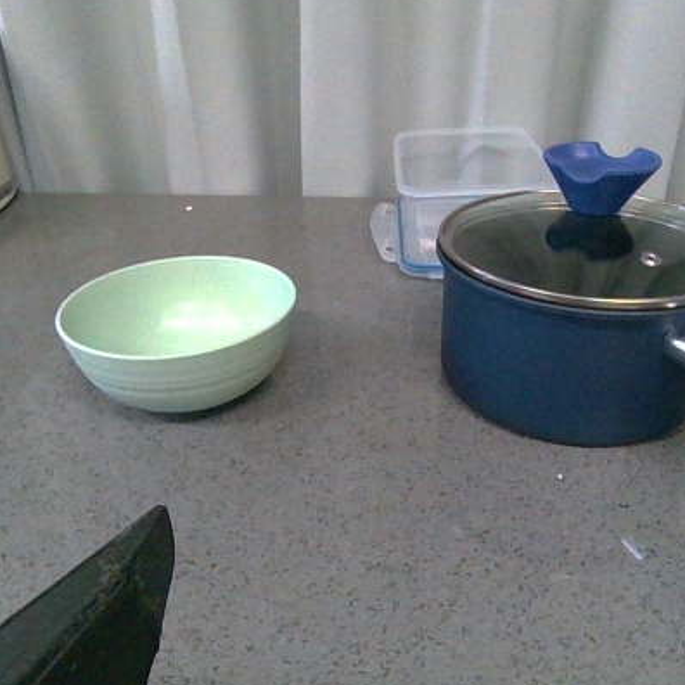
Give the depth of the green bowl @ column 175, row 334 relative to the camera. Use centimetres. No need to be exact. Looks like 45 centimetres.
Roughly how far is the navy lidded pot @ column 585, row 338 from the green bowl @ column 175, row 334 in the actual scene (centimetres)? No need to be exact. The distance is about 26 centimetres.
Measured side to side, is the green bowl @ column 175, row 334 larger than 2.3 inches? Yep
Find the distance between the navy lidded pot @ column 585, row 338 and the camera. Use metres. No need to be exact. Maybe 0.33 metres.
